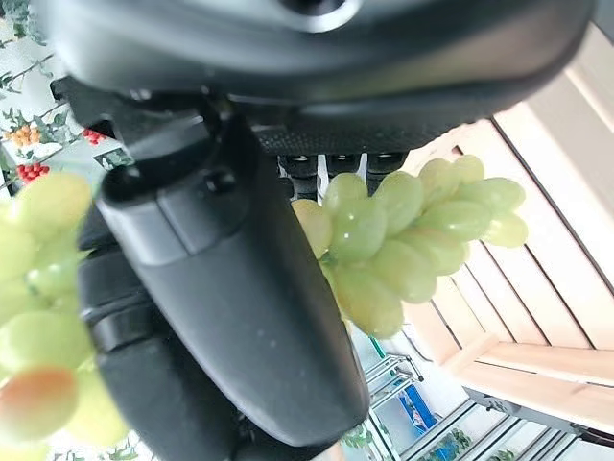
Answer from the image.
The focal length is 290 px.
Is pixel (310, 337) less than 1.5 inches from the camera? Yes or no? no
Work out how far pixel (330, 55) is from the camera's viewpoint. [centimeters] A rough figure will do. roughly 5 centimeters
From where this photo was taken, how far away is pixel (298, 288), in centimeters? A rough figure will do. roughly 7 centimeters
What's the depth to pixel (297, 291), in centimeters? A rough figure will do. roughly 7 centimeters
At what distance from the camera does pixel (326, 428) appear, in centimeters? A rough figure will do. roughly 8 centimeters
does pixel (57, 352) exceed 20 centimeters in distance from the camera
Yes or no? no
